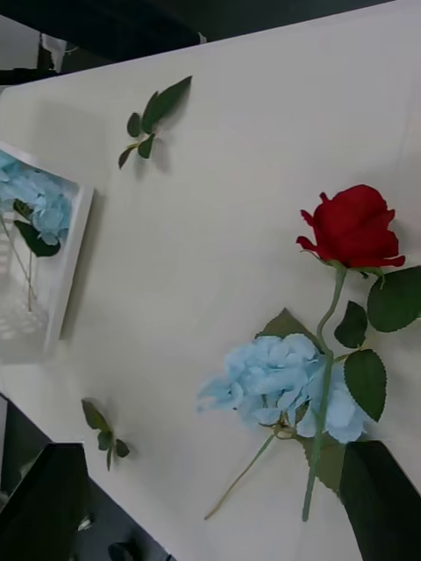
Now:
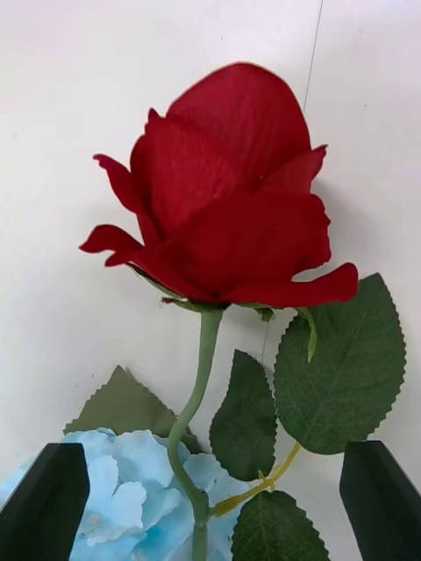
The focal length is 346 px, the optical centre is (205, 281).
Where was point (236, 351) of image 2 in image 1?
[349, 301]
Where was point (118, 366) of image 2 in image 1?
[285, 308]
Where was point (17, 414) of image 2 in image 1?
[219, 336]
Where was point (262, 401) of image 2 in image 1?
[361, 317]
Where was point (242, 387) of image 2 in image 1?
[351, 315]
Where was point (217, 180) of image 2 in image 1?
[350, 221]
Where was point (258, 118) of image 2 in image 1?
[366, 201]
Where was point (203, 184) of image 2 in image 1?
[344, 223]
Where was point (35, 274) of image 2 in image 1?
[240, 261]
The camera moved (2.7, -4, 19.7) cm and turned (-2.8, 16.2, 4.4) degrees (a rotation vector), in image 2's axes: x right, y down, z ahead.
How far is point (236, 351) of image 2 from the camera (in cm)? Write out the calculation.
Match in image 1: (349, 301)
Lens distortion: small
Without the rotation = (349, 301) rotated by (2.8, -16.2, -4.4) degrees = (244, 276)
Parallax in y = 276 - 351 = -75 px
Pixels from centre = 276 - 281 = -5 px
Depth = (focal length * move down - pixels from centre * move ahead) / parallax = (346 * (-4) - (-5) * 19.7) / (-75) = (-1384 - (-98.5)) / (-75) = -1285.5 / (-75) = 17.1 cm
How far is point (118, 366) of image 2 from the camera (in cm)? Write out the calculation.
Match in image 1: (285, 308)
Lens distortion: small
Without the rotation = (285, 308) rotated by (2.8, -16.2, -4.4) degrees = (187, 288)
Parallax in y = 288 - 366 = -78 px
Pixels from centre = 288 - 281 = 7 px
Depth = (focal length * move down - pixels from centre * move ahead) / parallax = (346 * (-4) - 7 * 19.7) / (-78) = (-1384 - 137.9) / (-78) = -1521.9 / (-78) = 19.5 cm
